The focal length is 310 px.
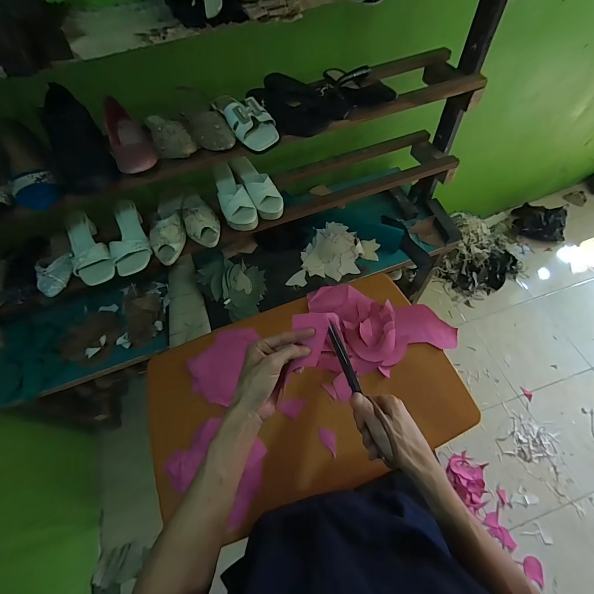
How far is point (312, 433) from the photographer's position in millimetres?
720

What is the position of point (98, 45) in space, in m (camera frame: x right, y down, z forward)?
(-0.298, -0.377, 0.471)

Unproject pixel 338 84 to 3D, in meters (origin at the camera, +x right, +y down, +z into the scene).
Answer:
(0.100, -0.515, 0.762)

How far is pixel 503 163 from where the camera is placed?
1679 millimetres

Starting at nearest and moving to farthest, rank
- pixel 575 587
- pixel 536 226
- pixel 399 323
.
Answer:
pixel 399 323, pixel 575 587, pixel 536 226

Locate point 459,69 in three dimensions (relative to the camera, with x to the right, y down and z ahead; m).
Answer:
(0.444, -0.621, 0.859)

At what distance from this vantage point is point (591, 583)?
1087mm

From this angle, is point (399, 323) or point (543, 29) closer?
point (399, 323)

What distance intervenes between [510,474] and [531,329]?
0.695m

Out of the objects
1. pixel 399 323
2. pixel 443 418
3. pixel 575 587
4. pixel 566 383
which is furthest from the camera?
pixel 566 383

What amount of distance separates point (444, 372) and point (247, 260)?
686 millimetres

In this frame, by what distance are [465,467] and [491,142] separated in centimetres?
155.7

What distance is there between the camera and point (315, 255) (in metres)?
1.078

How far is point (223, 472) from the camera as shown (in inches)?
14.63

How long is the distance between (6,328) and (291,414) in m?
0.912

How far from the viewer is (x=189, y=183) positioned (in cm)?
102.3

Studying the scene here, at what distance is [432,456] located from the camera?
0.391m

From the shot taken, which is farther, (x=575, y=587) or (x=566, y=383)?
(x=566, y=383)

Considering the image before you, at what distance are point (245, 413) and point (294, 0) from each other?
0.603m

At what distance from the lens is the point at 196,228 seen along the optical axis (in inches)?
31.70

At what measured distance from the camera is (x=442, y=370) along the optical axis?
2.534ft

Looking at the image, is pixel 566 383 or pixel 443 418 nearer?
pixel 443 418

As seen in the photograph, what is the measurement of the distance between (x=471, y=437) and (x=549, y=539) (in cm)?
38.9
